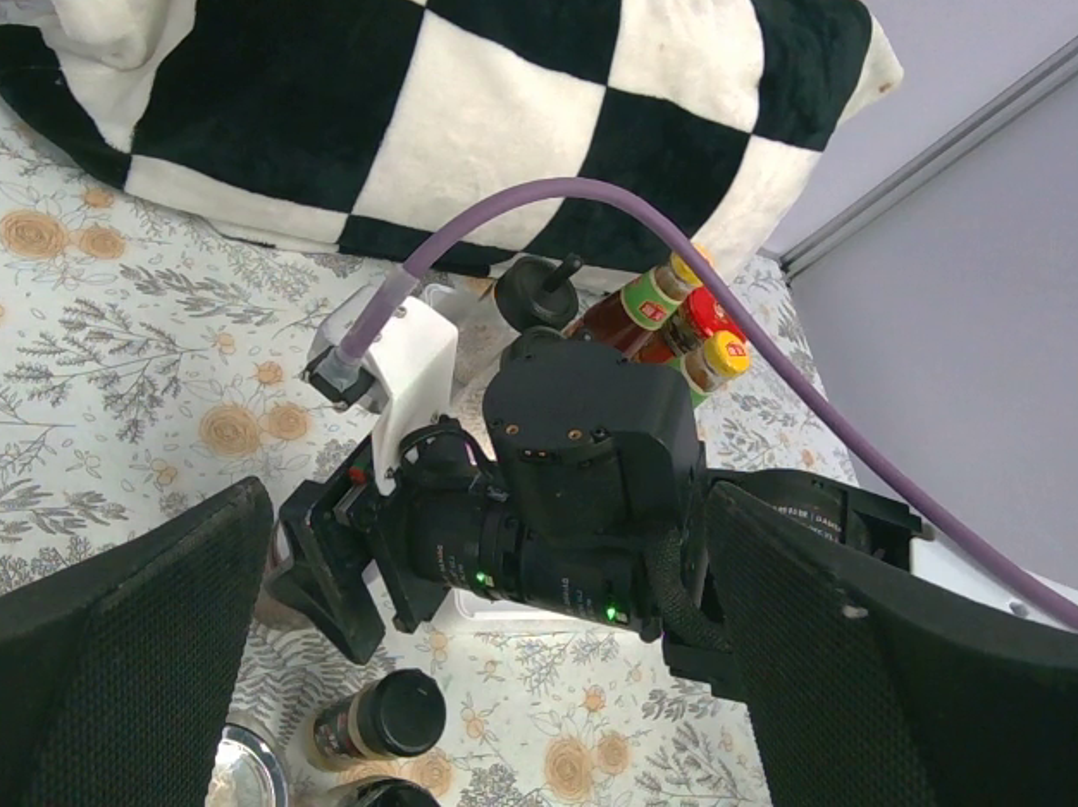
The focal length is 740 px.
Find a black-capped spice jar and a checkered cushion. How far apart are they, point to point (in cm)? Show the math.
Black-capped spice jar: pixel (377, 725), depth ≈ 35.3 cm
Checkered cushion: pixel (322, 110), depth ≈ 48.0 cm
Offset in the image plane ≈ 34.9 cm
Depth offset = 48.0 - 35.3 = 12.7 cm
Straight-line distance = √(offset in the image plane² + depth offset²) = √(34.9² + 12.7²) = 37.1 cm
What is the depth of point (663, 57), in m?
0.554
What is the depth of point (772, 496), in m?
0.278
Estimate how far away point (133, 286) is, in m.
0.503
